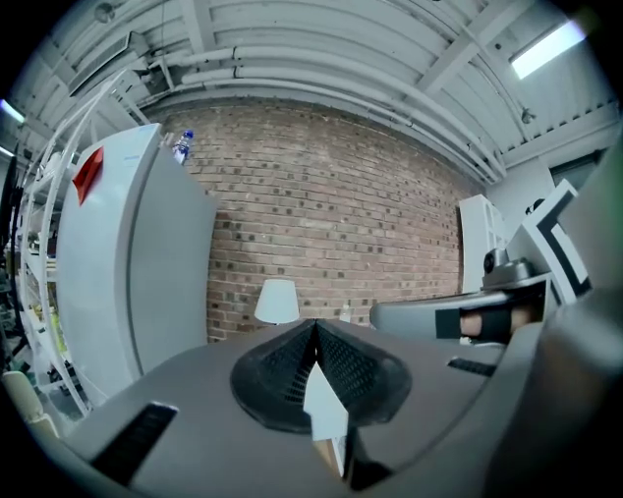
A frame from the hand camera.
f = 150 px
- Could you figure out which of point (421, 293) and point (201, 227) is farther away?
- Point (421, 293)
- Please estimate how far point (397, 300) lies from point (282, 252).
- About 868mm
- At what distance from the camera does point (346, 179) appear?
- About 945mm
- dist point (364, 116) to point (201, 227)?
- About 1552mm
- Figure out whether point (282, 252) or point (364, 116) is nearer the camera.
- Point (282, 252)
